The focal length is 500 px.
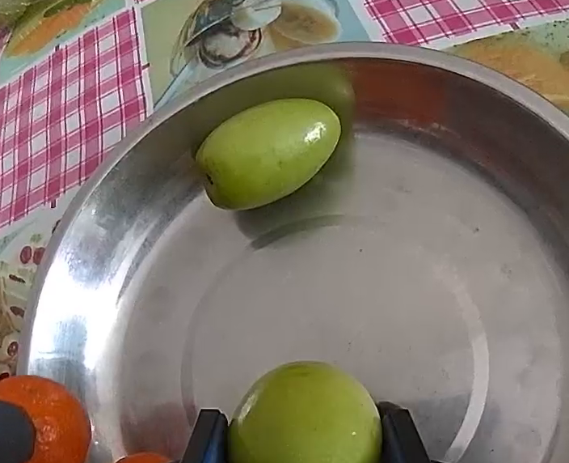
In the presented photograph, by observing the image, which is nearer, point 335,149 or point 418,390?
point 418,390

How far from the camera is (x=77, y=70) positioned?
0.286 metres

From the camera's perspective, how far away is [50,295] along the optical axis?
186mm

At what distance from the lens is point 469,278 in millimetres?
170

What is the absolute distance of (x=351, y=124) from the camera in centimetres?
19.9

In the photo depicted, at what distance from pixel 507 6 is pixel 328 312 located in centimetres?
17.7

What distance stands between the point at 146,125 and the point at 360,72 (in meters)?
0.089

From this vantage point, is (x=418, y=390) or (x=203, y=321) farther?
(x=203, y=321)

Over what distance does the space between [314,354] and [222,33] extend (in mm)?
179

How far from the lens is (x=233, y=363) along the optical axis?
18.4 centimetres

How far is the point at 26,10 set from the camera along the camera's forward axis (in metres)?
0.351

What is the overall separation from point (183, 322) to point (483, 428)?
0.122m

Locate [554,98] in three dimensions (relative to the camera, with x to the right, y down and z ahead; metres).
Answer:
(0.115, -0.061, 0.188)

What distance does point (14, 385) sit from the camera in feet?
0.451

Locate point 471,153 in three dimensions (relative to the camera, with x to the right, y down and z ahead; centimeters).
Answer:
(7.1, -3.1, 18.0)

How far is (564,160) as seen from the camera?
0.487ft

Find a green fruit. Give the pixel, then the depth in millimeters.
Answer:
(304, 447), 94 millimeters

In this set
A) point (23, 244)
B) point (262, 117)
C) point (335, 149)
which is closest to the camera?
point (262, 117)
